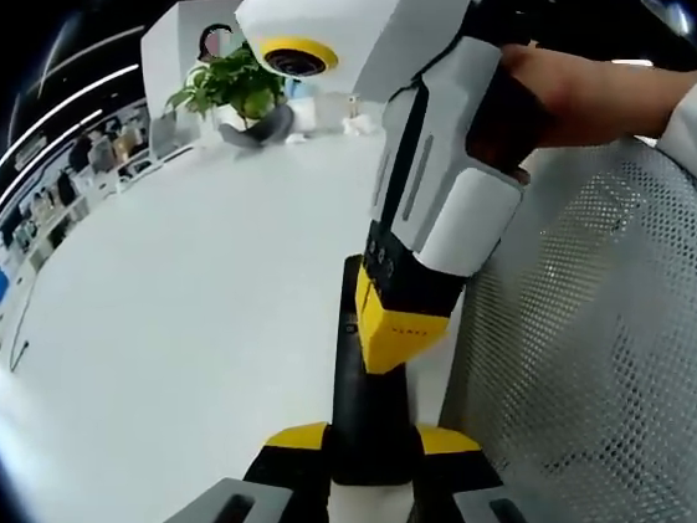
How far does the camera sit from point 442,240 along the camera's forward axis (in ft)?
0.21

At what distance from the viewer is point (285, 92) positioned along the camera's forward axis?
52.2cm

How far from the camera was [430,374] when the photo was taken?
0.439 ft

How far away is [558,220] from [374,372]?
0.15 meters

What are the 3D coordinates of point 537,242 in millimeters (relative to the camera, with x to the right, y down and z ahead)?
(125, -16, 142)

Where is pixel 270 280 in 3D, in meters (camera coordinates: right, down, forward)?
(-0.063, 0.014, 0.206)

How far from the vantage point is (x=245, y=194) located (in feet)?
1.14

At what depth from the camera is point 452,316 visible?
16.3cm

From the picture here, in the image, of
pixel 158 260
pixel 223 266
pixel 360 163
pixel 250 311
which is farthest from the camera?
pixel 360 163

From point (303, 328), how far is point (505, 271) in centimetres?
14.9

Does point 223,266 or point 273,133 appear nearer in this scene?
point 223,266

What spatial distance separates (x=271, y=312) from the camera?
7.11 inches

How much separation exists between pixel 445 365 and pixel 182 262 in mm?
266

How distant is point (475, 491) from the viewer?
43mm

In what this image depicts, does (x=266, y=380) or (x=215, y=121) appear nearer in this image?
(x=266, y=380)

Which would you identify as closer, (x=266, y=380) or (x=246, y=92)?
(x=266, y=380)

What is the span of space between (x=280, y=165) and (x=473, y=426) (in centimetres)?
44.0

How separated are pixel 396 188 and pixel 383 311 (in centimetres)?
4.8

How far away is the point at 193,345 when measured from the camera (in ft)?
0.53

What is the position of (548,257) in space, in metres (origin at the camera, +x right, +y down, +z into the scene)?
(0.123, -0.006, 0.129)

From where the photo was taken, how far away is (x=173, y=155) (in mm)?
737

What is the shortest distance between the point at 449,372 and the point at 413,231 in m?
0.10

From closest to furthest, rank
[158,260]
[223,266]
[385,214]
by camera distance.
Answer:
[385,214]
[223,266]
[158,260]
